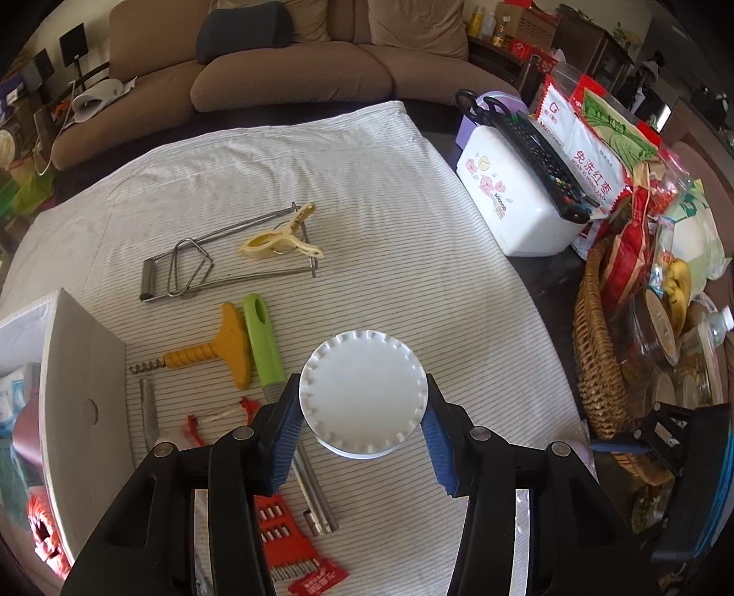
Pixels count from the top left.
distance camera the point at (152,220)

Approx. 27.4 centimetres.

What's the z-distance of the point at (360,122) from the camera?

Approx. 39.6 centimetres.

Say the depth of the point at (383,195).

Approx. 33.0 centimetres.

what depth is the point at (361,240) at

Approx. 29.3 centimetres.

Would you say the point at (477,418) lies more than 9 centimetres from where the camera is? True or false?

True.

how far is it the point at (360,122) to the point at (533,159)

Approx. 28.7 centimetres.

